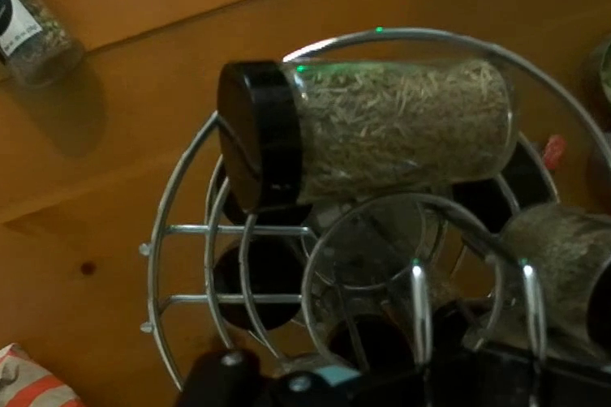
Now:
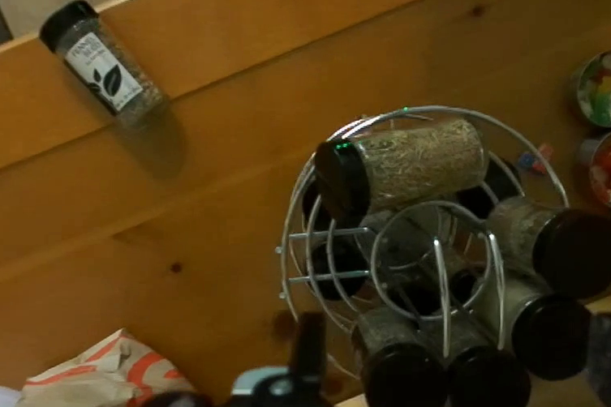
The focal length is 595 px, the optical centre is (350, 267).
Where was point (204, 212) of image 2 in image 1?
[127, 198]
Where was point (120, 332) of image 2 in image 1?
[9, 349]
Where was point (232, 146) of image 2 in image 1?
[165, 116]
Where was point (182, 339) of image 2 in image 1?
[94, 360]
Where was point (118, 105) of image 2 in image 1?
[8, 49]
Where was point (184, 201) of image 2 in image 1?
[101, 184]
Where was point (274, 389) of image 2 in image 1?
on the gripper
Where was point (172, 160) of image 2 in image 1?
[86, 131]
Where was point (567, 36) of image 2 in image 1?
[589, 4]
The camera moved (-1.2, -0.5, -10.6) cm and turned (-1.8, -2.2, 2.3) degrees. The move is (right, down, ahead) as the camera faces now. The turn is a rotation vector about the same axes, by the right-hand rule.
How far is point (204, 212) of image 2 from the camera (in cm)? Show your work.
Match in image 1: (127, 198)
Lens distortion: small
With the camera's turn undone = (127, 198) rotated by (1.8, 2.2, -2.3) degrees = (149, 189)
Disparity in x = 149 - 204 = -55 px
Pixels from centre = 149 - 350 = -201 px
Depth = (focal length * move right - pixels from centre * move ahead) / disparity = (595 * (-1.2) - (-201) * (-10.6)) / (-55) = (-714 - 2130.6) / (-55) = -2844.6 / (-55) = 51.7 cm
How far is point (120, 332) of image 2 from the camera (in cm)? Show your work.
Match in image 1: (9, 349)
Lens distortion: small
With the camera's turn undone = (9, 349) rotated by (1.8, 2.2, -2.3) degrees = (43, 341)
Disparity in x = 43 - 120 = -77 px
Pixels from centre = 43 - 350 = -307 px
Depth = (focal length * move right - pixels from centre * move ahead) / disparity = (595 * (-1.2) - (-307) * (-10.6)) / (-77) = (-714 - 3254.2) / (-77) = -3968.2 / (-77) = 51.5 cm
